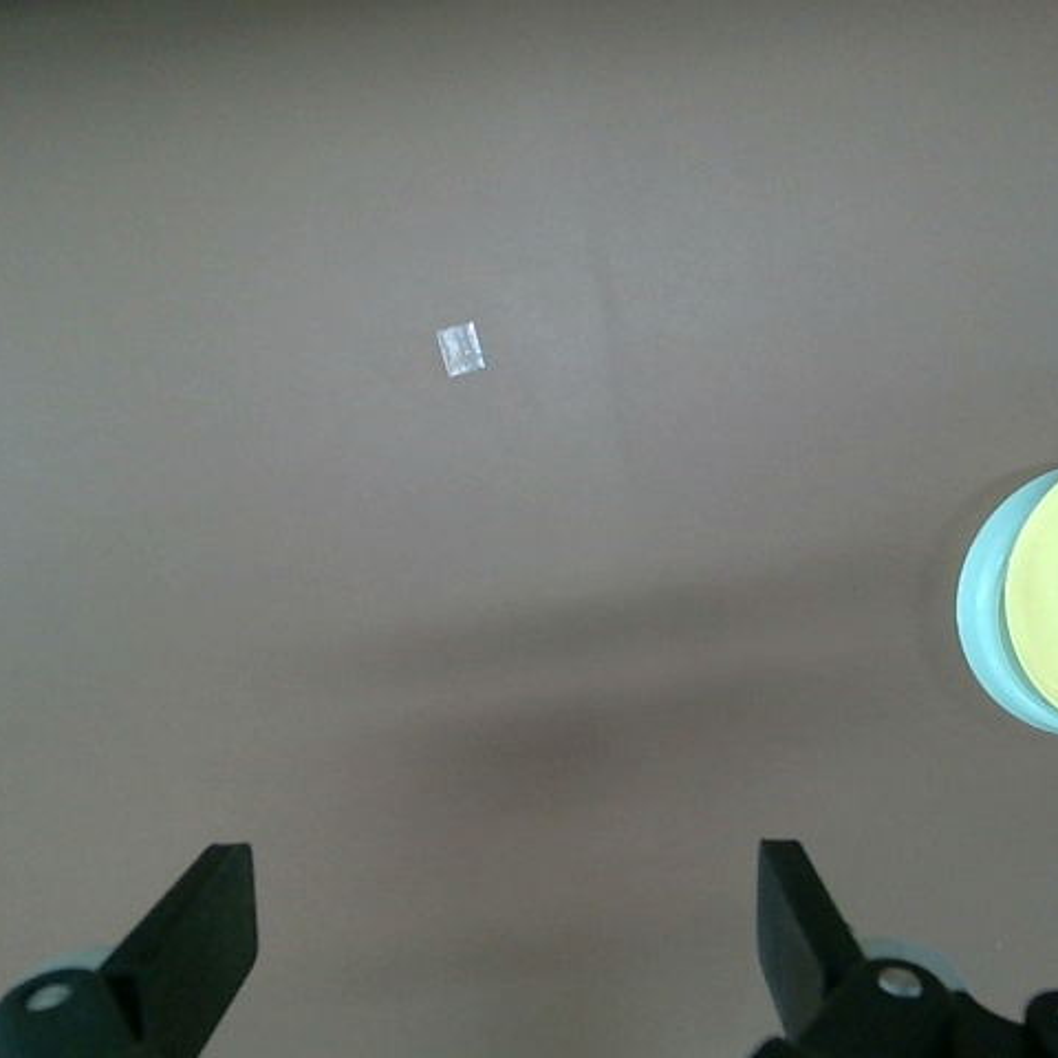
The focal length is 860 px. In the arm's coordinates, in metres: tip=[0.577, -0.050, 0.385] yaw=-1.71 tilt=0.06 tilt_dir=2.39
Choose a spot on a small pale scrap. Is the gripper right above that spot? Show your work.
Small pale scrap: at (459, 349)
Where the gripper would land: (566, 551)
Offset right in the picture ≈ -0.063 m
Offset up in the picture ≈ 0.128 m
Picture right, in the arm's axes = (cos(yaw), sin(yaw)) = (cos(-1.71), sin(-1.71)) = (-0.139, -0.990)
Picture up, in the arm's axes = (-sin(yaw), cos(yaw)) = (0.990, -0.139)
Move = offset right × picture right + offset up × picture up = -0.063 × (-0.139, -0.990) + 0.128 × (0.990, -0.139) = (0.135, 0.045) m
New position = tip + move = (0.577, -0.050) + (0.135, 0.045) = (0.712, -0.005) m
Distance to move = √(0.135² + 0.045²) = 0.142 m
Lined up (within 0.02 m)? 0.142 ≥ 0.02, so no
